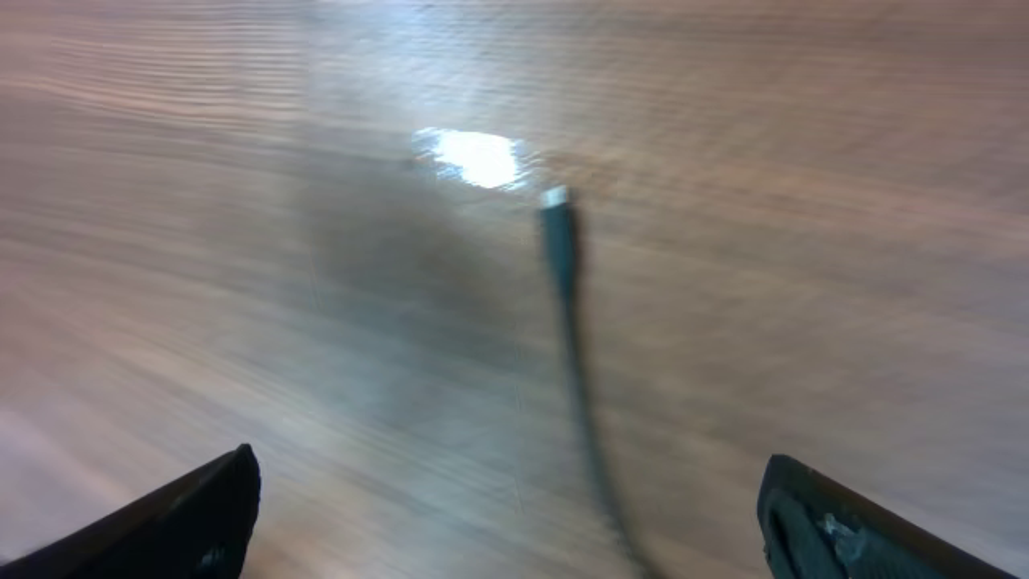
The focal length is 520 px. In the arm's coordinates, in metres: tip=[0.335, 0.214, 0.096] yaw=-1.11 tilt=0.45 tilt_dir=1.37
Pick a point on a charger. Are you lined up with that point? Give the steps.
Charger: at (561, 306)
Going straight down, the gripper lands at: (614, 339)
Error right in the picture ≈ -0.021 m
Error up in the picture ≈ 0.010 m
Picture right, in the arm's axes = (cos(yaw), sin(yaw)) = (cos(-1.11), sin(-1.11)) = (0.445, -0.896)
Picture up, in the arm's axes = (-sin(yaw), cos(yaw)) = (0.896, 0.445)
Move = error right × picture right + error up × picture up = -0.021 × (0.445, -0.896) + 0.010 × (0.896, 0.445) = (0.000, 0.023) m
New position = tip + move = (0.335, 0.214) + (0.000, 0.023) = (0.335, 0.237) m
Distance to move = √(0.000² + 0.023²) = 0.023 m
Lined up (within 0.02 m)? 0.023 ≥ 0.02, so no
